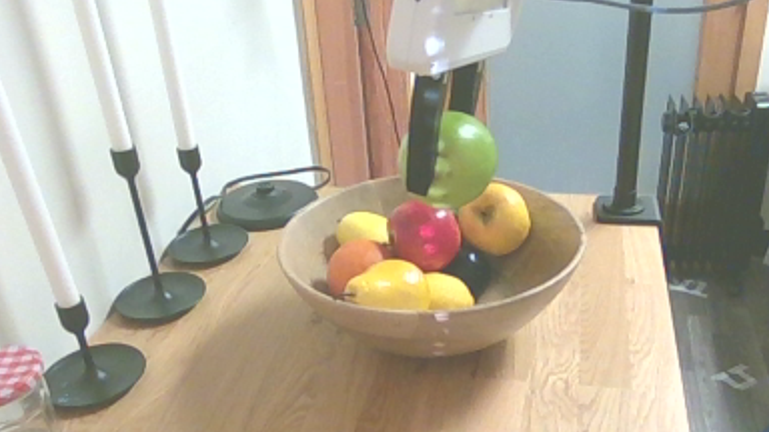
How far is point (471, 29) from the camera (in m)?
0.606
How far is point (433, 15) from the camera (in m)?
0.538
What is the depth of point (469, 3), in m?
0.594
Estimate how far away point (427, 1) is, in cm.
53.8
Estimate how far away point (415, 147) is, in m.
0.638
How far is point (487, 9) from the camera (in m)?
0.629
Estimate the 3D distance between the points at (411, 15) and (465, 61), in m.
0.136
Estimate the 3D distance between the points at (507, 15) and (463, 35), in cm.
10.9
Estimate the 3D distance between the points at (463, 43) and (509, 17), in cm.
11.4
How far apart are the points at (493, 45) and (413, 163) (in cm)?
12.6
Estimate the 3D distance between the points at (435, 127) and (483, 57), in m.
0.099
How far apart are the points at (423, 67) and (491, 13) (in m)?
0.089
